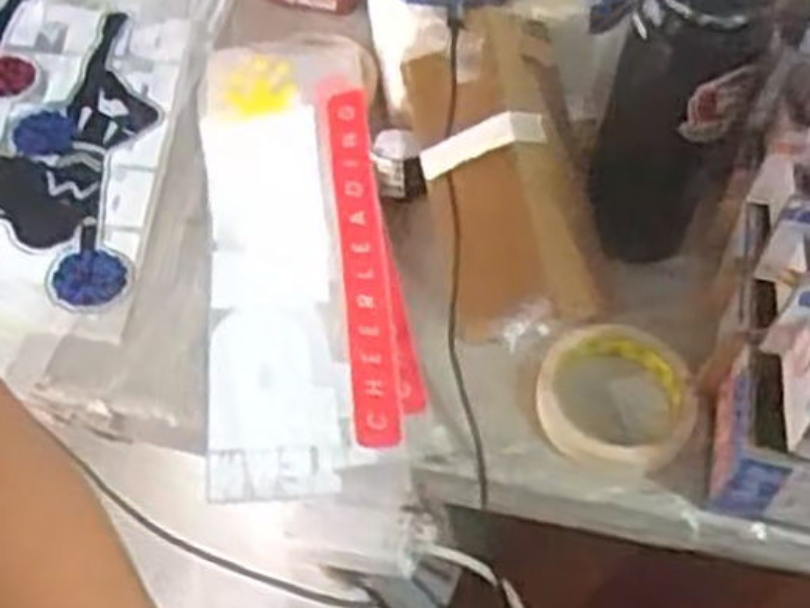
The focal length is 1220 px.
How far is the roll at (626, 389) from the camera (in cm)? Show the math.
Edges: (534, 397), (698, 398)
Actual span ≈ 10.1 cm
Apparent span = √((698 − 534)² + (398 − 397)²) = 164 px
Depth = focal length × actual span / apparent span = 1220 × 10.1 / 164 = 75.1 cm
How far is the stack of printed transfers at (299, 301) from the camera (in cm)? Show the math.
Edges: (308, 47), (316, 495)
Actual span ≈ 30.0 cm
Apparent span = √((316 − 308)² + (495 − 47)²) = 448 px
Depth = focal length × actual span / apparent span = 1220 × 30.0 / 448 = 81.7 cm
